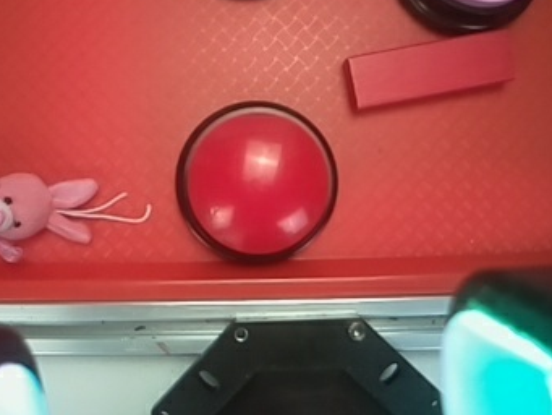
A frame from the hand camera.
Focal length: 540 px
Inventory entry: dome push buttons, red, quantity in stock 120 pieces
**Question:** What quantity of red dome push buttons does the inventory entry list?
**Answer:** The entry lists 120 pieces in stock.

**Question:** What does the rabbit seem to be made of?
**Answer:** Soft plush fabric

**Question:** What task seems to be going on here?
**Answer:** Pressing or picking up objects

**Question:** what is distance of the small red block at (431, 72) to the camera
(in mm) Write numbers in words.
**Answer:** two hundred ninety millimetres

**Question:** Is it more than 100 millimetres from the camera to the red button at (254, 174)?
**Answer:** yes

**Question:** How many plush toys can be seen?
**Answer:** There is one plush toy in view.

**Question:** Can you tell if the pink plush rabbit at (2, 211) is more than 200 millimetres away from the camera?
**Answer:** yes

